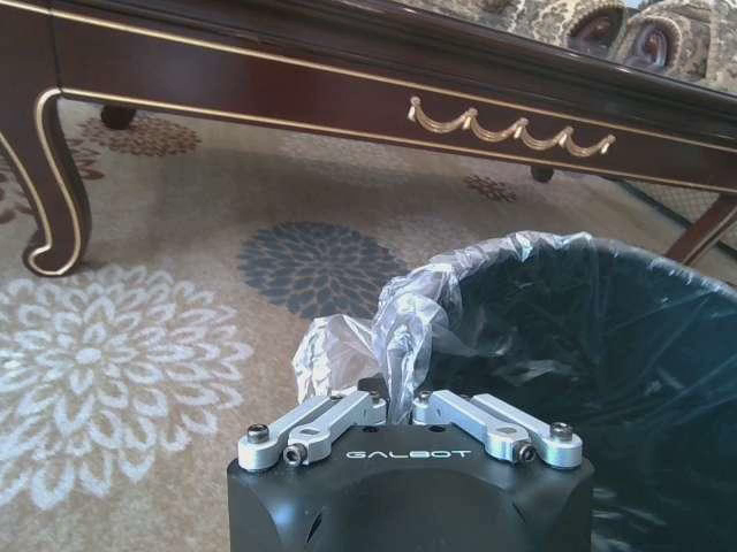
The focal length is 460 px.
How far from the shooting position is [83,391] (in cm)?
57.7

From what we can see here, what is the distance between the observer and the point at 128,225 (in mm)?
880

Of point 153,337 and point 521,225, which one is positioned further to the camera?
point 521,225

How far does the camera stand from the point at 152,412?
1.894 ft

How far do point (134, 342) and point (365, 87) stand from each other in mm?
506

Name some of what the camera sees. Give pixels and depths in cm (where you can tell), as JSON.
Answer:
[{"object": "curved leg", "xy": [46, 185], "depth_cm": 64.1}, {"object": "trash bin", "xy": [587, 346]}, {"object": "clear plastic liner", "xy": [392, 328]}]

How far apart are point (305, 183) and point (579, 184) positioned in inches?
47.86

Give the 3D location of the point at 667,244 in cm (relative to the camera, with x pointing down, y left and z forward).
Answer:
(-13.4, -102.4, 154.6)

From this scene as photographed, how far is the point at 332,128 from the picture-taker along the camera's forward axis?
0.696 m

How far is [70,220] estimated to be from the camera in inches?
26.83

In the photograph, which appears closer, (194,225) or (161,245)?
(161,245)

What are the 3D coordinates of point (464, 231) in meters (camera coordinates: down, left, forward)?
(-0.138, -0.255, 1.222)

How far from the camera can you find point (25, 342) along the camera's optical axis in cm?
61.6

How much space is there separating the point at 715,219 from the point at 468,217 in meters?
0.616

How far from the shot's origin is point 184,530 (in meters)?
0.477

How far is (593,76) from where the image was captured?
74.3cm

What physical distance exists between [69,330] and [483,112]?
2.357 feet

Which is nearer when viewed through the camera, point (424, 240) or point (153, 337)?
point (153, 337)
